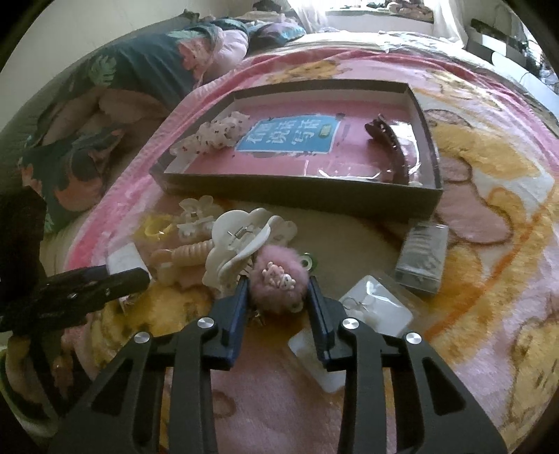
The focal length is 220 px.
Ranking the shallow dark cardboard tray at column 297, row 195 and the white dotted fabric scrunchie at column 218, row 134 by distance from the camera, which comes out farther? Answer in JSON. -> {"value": "white dotted fabric scrunchie"}
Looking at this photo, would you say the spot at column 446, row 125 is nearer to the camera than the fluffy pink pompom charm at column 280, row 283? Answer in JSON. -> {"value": false}
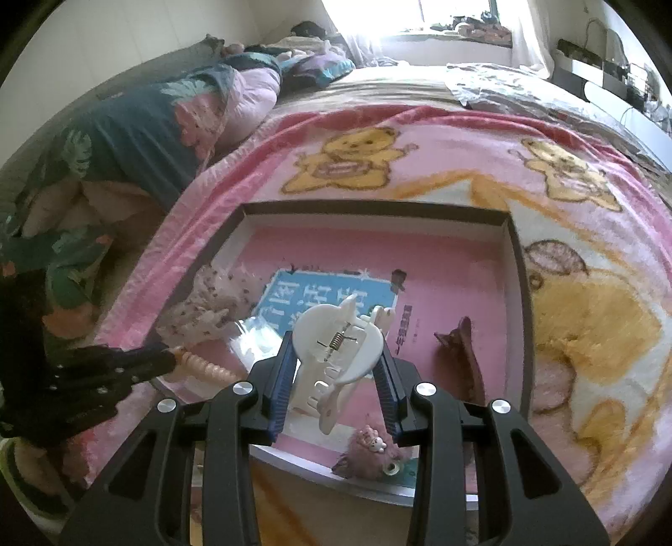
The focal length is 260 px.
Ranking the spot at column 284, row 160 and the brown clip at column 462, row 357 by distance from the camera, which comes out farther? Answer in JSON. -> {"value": "spot at column 284, row 160"}
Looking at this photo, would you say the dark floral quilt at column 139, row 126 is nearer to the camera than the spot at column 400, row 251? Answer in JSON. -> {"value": false}
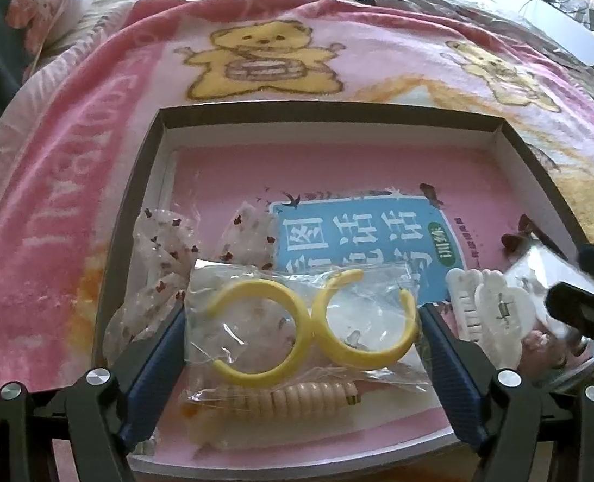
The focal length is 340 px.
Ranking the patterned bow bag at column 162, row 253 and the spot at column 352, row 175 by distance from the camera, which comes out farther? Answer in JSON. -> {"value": "spot at column 352, row 175"}
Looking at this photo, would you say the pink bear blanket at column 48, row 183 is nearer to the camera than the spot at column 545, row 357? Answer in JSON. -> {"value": false}
